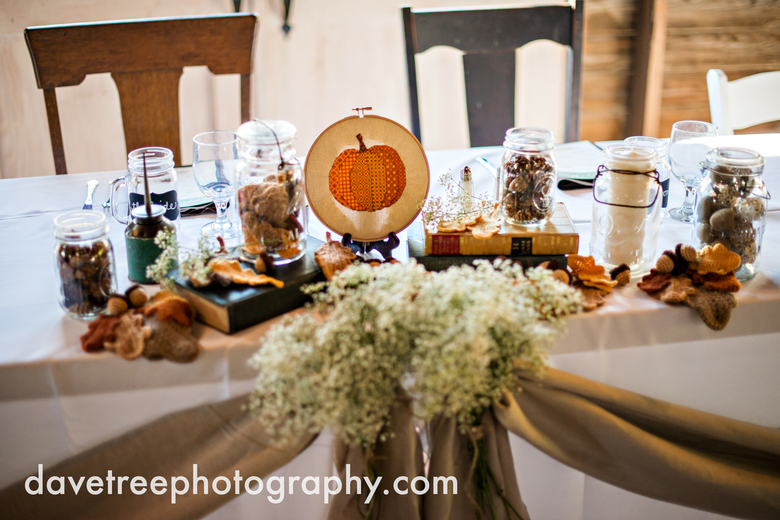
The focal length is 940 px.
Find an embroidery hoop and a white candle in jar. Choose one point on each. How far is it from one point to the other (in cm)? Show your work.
Embroidery hoop: at (371, 138), depth ≈ 132.8 cm
White candle in jar: at (627, 196), depth ≈ 124.1 cm
Difference in the image plane ≈ 35.1 cm
Depth difference = 132.8 − 124.1 = 8.7 cm
Straight-line distance = √(difference in the image plane² + depth difference²) = √(35.1² + 8.7²) = 36.2 cm
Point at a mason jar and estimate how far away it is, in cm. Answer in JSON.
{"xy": [270, 191], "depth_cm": 120.9}
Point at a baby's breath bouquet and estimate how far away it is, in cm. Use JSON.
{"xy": [340, 356], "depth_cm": 101.6}
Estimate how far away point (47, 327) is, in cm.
116.9
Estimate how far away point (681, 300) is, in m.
1.200
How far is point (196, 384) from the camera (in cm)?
115.2
